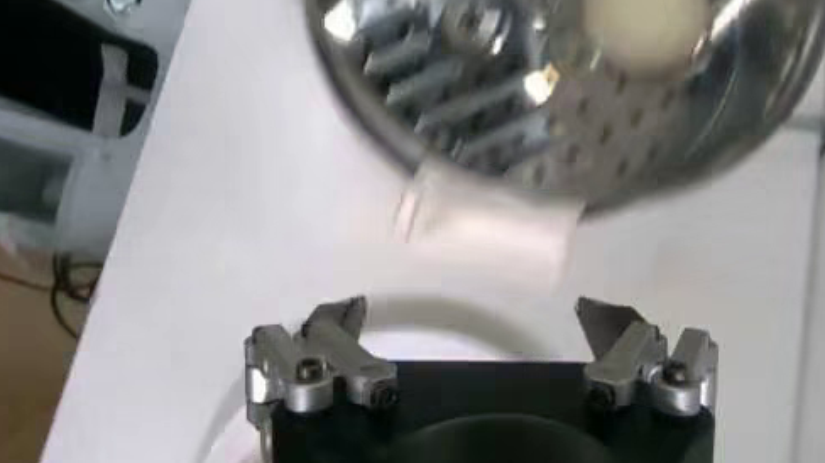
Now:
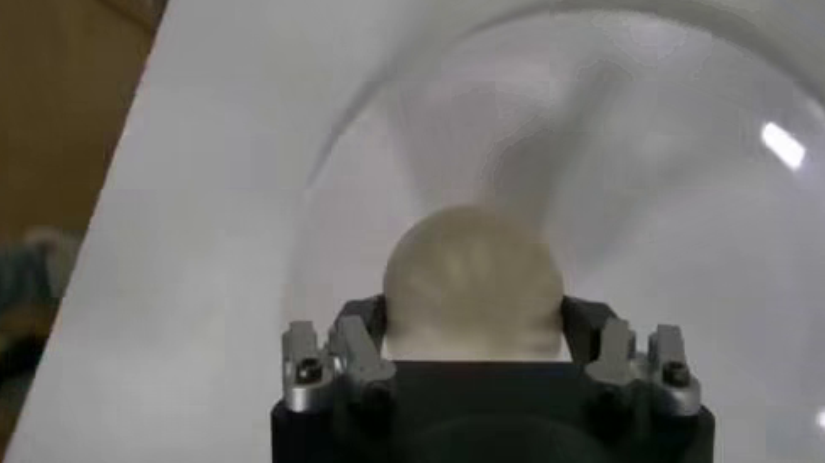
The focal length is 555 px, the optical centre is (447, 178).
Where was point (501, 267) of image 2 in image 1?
out of view
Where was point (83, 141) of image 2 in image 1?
out of view
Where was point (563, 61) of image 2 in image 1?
hidden
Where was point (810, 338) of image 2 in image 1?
out of view
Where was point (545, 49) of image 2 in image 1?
hidden
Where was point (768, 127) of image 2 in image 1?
hidden
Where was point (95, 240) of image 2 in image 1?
out of view
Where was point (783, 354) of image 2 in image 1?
out of view
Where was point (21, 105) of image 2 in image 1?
out of view
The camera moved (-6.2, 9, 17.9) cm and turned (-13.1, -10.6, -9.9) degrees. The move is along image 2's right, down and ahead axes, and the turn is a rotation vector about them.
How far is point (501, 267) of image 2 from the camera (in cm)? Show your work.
Match in image 1: out of view, so can't triangulate
Estimated depth ≈ 22.2 cm
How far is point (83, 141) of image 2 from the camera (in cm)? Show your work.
Match in image 1: out of view, so can't triangulate
Estimated depth ≈ 105.0 cm
